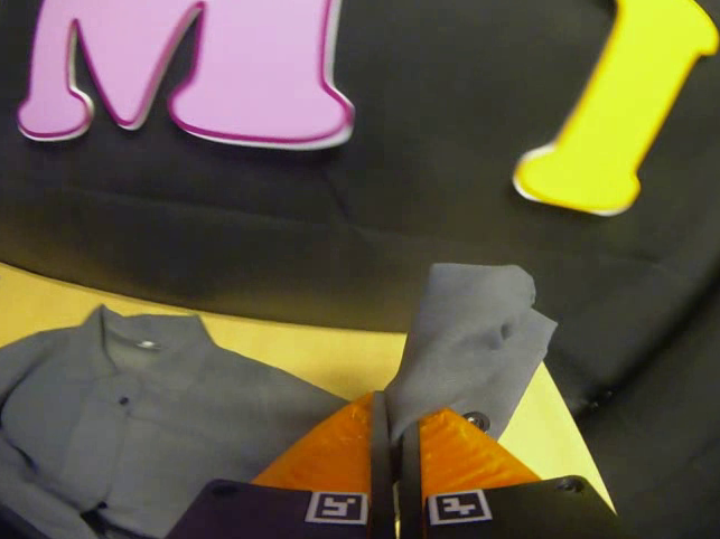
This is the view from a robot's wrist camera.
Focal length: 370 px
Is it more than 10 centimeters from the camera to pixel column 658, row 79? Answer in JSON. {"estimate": true}
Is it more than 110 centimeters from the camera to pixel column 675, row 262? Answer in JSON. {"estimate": false}
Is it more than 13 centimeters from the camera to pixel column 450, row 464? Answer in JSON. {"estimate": false}
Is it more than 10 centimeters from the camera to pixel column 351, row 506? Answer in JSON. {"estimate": false}
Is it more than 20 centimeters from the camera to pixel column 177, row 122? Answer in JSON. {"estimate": true}
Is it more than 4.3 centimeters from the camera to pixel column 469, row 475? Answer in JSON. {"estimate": true}
